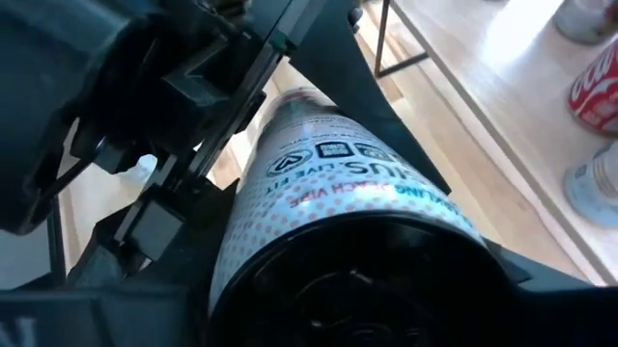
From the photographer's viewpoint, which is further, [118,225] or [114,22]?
[118,225]

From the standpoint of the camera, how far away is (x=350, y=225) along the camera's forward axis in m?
0.061

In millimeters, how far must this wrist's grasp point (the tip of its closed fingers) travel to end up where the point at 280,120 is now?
48

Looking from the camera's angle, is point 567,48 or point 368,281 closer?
point 368,281

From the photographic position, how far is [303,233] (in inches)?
2.37

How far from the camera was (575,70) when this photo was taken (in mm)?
292

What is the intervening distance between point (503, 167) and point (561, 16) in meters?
0.183

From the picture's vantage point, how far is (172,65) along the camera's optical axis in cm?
10.3

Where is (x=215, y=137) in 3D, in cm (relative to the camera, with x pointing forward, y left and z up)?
(12.2, 3.5, 1.3)

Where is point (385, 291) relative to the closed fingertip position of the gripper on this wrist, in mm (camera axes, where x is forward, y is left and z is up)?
(-39, -7, -8)

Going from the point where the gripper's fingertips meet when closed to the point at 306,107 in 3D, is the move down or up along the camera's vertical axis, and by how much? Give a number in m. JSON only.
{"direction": "up", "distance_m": 0.046}

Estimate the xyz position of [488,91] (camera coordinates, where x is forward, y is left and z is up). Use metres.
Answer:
(0.296, -0.172, 0.077)

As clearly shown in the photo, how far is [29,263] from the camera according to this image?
17.44 inches

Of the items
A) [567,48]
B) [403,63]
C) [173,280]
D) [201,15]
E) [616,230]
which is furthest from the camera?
[403,63]

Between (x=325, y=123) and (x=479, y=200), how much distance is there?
368mm

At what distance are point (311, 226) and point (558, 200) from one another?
27.8 centimetres

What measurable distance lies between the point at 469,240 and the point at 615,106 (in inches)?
10.73

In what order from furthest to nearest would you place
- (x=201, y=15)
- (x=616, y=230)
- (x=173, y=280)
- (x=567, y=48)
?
(x=567, y=48) → (x=616, y=230) → (x=201, y=15) → (x=173, y=280)

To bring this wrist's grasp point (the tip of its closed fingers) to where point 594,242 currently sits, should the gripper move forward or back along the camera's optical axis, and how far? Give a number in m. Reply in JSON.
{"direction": "forward", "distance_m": 0.127}

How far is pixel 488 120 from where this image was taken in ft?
0.944

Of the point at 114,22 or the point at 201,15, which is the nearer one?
the point at 114,22

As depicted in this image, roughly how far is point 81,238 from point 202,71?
18.36 inches

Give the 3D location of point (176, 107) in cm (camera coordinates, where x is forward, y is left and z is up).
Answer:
(10.7, 4.4, 2.2)

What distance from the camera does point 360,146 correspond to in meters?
0.088

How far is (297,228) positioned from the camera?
0.060 m

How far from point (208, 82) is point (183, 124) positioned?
0.017m

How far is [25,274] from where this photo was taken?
43.8cm
